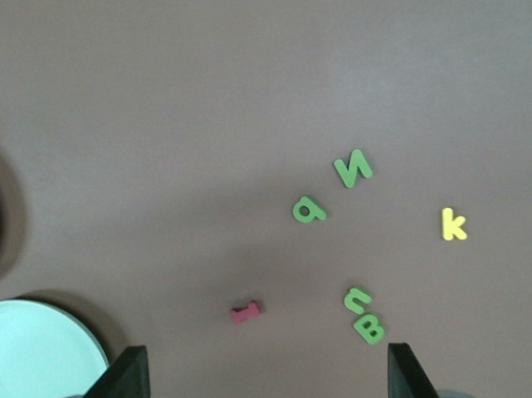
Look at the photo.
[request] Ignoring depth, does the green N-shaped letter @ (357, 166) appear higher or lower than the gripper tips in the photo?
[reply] Higher.
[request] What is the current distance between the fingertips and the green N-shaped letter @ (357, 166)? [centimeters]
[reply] Around 27.1 centimeters.
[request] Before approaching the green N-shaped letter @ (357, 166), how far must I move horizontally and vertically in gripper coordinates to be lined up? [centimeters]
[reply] Right 7.5 centimeters, up 6.7 centimeters.
